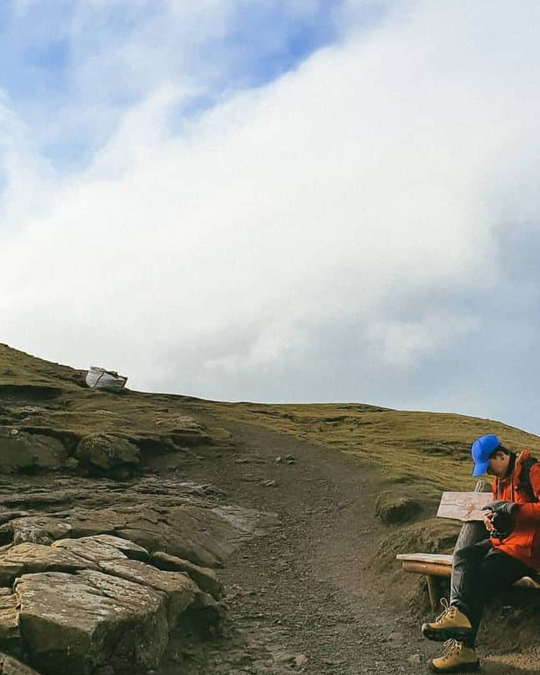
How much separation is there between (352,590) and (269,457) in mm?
8721

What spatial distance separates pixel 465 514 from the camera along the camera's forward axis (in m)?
10.3

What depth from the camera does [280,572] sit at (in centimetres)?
1296

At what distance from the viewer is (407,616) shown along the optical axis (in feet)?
35.0

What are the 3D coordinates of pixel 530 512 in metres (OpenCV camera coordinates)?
(2.58, 1.74, 8.57)

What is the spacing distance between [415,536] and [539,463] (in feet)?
14.1

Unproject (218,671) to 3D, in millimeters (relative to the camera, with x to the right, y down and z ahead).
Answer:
(-521, 3423, 9019)

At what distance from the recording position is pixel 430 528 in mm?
12734

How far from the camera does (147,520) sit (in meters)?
13.0

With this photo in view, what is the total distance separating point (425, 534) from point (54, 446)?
8.61 metres

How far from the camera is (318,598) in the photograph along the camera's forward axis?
1179 centimetres

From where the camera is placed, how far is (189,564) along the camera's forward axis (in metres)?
10.9

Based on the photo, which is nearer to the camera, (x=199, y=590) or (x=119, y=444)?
(x=199, y=590)

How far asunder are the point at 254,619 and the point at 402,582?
2255 mm

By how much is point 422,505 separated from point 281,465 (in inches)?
224

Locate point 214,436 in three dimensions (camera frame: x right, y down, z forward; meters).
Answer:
(-1.34, 2.44, 21.75)

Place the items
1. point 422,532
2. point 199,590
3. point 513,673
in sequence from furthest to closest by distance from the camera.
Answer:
point 422,532 > point 199,590 > point 513,673

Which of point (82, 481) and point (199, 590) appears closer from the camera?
point (199, 590)

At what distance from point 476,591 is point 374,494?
8.31 metres

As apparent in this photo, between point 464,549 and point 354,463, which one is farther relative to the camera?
point 354,463

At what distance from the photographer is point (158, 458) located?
19.7m

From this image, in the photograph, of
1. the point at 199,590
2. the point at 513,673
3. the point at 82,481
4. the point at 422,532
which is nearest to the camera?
the point at 513,673

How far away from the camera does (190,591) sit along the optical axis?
9969 mm
